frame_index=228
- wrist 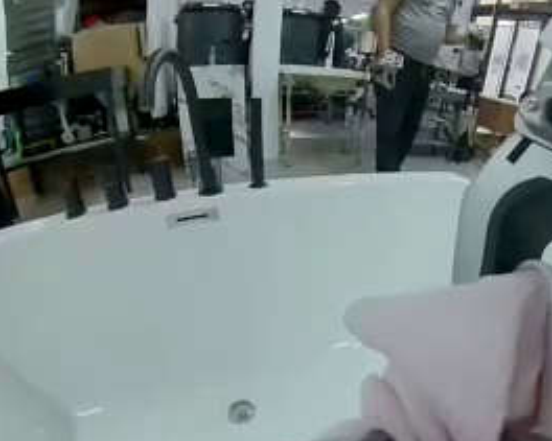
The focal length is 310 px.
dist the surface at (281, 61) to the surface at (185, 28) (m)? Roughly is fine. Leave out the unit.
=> 0.9
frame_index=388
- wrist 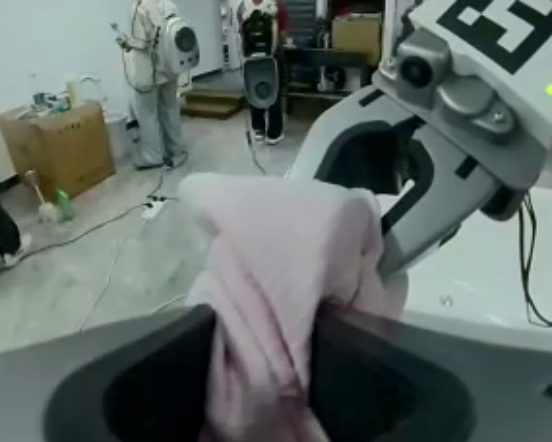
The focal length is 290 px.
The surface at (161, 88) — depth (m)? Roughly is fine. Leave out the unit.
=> 2.1
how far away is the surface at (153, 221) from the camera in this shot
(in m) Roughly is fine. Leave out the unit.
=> 1.8
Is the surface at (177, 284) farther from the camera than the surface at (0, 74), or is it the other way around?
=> surface at (0, 74)
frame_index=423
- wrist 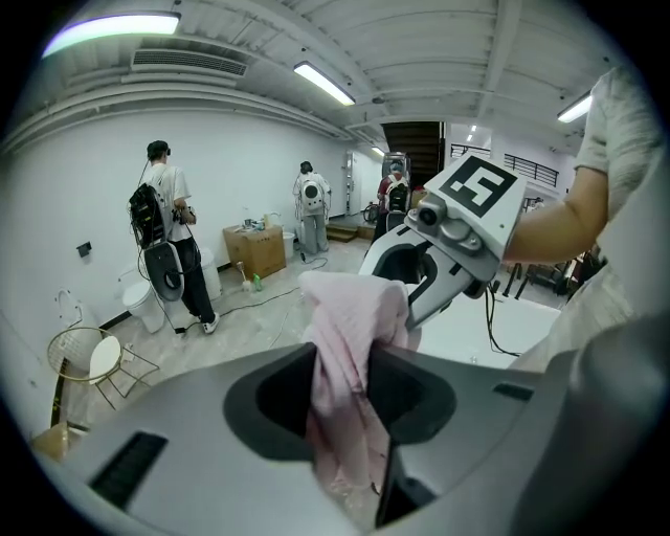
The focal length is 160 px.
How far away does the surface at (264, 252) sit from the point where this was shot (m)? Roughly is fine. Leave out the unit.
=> 2.0
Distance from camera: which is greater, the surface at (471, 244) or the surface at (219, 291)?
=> surface at (219, 291)
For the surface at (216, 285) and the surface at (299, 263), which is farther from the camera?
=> surface at (299, 263)
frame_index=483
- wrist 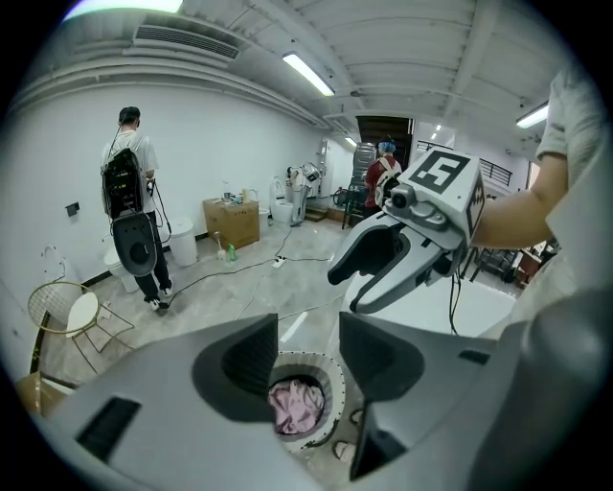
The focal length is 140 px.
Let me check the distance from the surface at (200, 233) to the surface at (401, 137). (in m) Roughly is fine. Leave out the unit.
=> 5.2
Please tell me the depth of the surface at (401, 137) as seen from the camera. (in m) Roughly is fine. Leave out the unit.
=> 2.9
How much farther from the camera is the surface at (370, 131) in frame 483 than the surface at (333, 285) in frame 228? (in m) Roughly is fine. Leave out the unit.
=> 2.3
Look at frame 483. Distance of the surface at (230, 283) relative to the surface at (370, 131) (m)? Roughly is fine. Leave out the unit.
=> 4.7
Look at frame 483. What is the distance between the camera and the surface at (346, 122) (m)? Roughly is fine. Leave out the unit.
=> 3.4
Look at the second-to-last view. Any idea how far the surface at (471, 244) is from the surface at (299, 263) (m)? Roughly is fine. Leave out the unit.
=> 2.6
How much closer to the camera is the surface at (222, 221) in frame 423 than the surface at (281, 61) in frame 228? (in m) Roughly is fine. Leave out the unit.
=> 1.0
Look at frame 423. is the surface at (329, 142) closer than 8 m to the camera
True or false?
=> True.
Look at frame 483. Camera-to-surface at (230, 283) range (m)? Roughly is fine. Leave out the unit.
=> 1.4
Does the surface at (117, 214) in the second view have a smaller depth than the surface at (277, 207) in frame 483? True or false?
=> True.
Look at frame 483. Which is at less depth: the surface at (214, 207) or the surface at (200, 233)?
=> surface at (214, 207)
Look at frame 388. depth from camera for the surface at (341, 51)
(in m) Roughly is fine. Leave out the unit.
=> 2.6
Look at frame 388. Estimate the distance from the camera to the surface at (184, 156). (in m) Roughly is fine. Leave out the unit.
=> 2.6
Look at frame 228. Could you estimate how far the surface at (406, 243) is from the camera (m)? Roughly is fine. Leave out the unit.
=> 0.9
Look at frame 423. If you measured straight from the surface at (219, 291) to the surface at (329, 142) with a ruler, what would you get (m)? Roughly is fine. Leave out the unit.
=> 4.2
